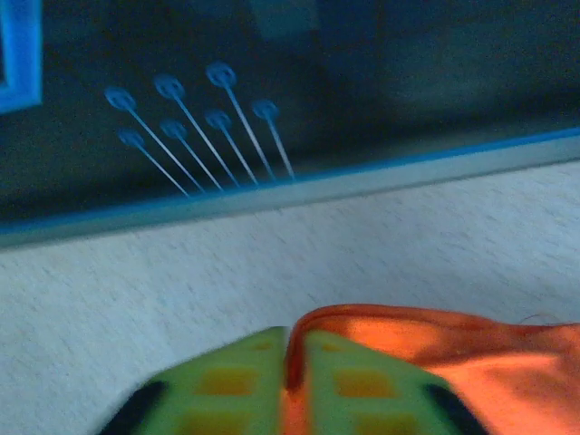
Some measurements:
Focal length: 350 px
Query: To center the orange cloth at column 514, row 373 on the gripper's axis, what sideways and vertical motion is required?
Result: You'd move 4.1 in to the right and 2.7 in down.
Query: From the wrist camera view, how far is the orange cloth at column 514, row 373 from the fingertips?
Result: It's 5.2 in.
